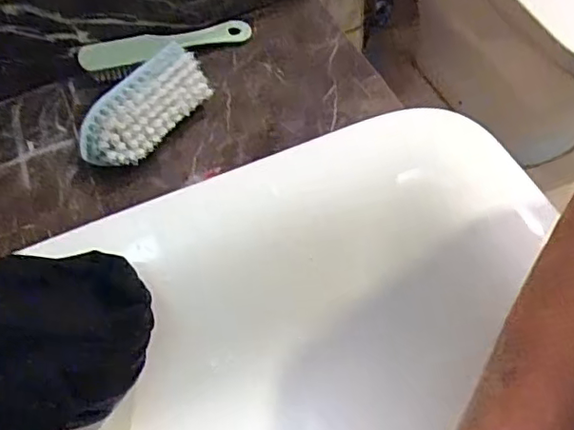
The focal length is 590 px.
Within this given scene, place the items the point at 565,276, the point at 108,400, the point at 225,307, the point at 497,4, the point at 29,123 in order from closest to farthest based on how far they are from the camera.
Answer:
the point at 565,276
the point at 108,400
the point at 225,307
the point at 29,123
the point at 497,4

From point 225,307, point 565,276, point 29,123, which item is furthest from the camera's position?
point 29,123

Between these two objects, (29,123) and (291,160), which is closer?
(291,160)

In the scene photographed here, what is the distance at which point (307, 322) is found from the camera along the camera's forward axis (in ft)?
1.224

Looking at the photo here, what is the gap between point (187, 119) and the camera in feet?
1.699

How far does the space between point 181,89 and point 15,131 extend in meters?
0.167

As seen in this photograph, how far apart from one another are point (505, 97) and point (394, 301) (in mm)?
1165

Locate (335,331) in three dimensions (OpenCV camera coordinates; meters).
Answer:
(0.031, 0.074, 0.374)

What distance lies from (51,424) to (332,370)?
169 mm

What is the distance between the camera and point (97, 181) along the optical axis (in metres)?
0.505

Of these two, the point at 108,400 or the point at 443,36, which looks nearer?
the point at 108,400

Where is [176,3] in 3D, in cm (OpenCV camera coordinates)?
(-10.6, -20.4, 56.9)

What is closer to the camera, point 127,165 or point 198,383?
point 198,383

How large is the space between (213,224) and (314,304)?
0.081m

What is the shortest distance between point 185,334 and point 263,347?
0.050 metres

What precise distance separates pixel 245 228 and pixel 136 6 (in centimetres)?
29.9

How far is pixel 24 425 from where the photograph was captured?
0.903 ft

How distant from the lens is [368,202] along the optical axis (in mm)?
379

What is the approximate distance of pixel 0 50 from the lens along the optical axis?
1.756ft

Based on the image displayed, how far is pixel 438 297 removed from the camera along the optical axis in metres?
0.364

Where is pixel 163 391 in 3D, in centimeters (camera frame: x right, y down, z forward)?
(-7.6, 10.8, 36.4)

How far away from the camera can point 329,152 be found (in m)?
0.386

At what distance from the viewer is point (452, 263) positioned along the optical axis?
0.361m
